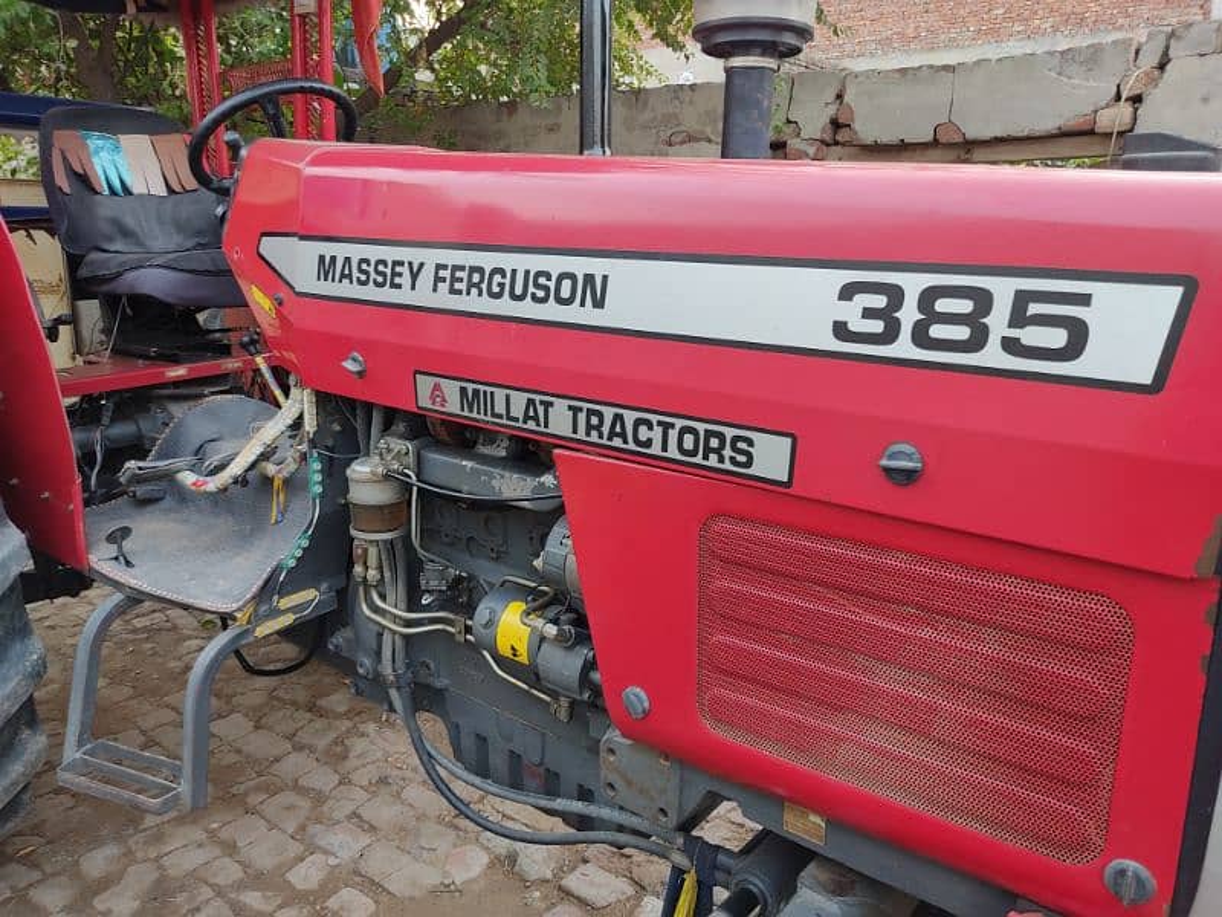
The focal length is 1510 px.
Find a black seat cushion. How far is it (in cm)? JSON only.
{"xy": [136, 223], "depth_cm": 354.8}
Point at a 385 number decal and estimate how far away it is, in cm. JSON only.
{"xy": [966, 320], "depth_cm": 153.7}
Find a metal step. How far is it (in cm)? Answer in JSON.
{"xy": [197, 709], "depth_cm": 227.9}
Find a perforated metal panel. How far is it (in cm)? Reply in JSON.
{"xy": [918, 679], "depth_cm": 162.4}
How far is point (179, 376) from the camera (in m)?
3.196
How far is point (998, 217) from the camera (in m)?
1.530
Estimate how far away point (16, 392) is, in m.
2.370
